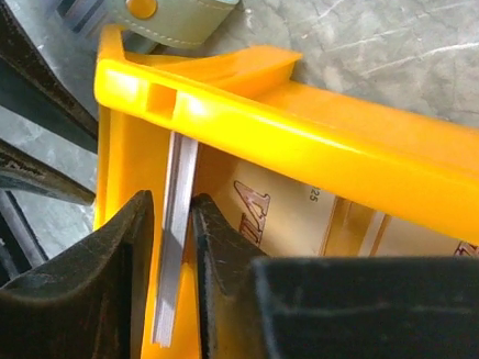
gap fingertips the yellow bin at (445,177): 9.1 centimeters
